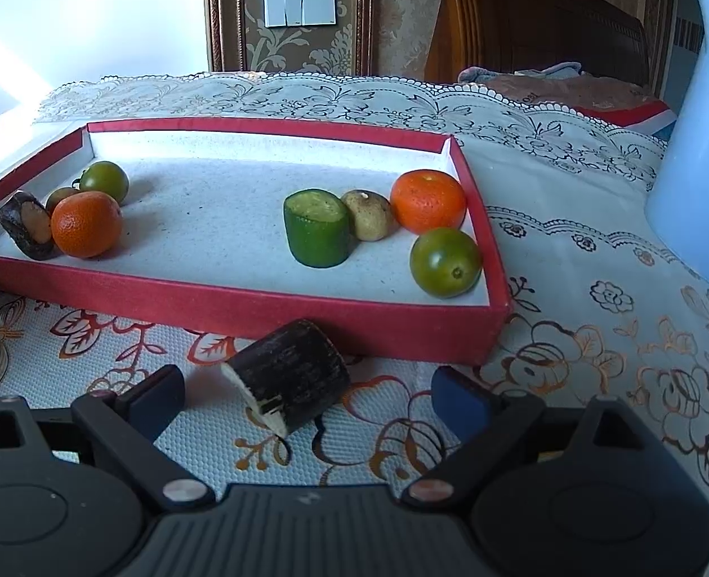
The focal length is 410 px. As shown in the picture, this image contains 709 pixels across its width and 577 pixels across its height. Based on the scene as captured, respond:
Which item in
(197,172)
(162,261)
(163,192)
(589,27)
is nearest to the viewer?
(162,261)

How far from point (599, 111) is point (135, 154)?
3.969 feet

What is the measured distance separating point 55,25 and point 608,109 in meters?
1.485

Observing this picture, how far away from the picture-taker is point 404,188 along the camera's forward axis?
0.750 ft

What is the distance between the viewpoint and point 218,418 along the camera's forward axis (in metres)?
0.145

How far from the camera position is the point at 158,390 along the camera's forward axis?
10.8 centimetres

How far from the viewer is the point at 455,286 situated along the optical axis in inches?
7.40

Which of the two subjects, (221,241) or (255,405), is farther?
(221,241)

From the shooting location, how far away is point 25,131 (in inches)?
15.49

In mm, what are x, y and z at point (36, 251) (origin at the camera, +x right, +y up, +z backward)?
(-183, 19, -192)

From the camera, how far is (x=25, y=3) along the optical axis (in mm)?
487

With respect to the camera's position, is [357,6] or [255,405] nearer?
[255,405]

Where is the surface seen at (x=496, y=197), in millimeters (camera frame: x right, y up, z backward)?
(104, 64, -288)

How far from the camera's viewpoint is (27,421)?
6.2 cm

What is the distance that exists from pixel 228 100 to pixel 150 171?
0.207 m

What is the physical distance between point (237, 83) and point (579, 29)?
1513mm

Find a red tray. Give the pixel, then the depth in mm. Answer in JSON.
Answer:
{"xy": [231, 308], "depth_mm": 158}

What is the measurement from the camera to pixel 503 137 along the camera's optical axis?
39.5 centimetres
